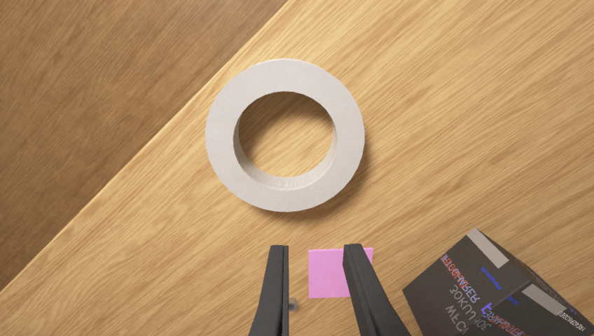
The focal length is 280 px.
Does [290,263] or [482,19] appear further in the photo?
[290,263]

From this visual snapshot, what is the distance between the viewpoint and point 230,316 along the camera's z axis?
0.31 metres

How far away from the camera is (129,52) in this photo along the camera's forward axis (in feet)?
2.46

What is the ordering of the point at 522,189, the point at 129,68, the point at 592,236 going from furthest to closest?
1. the point at 129,68
2. the point at 592,236
3. the point at 522,189

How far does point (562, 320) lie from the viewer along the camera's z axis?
0.23 metres

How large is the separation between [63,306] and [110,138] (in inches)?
26.80

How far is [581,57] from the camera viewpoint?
0.21 m

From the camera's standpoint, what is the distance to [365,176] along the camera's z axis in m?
0.24

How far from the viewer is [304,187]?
0.22 meters

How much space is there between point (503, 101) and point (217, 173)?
0.754ft

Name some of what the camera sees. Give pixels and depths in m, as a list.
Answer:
- tile [328,273]: 0.281 m
- box [489,295]: 0.222 m
- nut [293,304]: 0.292 m

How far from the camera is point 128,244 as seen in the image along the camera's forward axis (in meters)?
0.26

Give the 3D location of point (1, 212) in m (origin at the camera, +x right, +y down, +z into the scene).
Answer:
(-1.001, 0.151, 0.936)

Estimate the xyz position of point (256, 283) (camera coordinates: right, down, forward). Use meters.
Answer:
(-0.042, 0.120, 0.287)

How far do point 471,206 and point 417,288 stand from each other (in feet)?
0.33

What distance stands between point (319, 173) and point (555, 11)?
7.85 inches

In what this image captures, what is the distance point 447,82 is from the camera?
210 mm
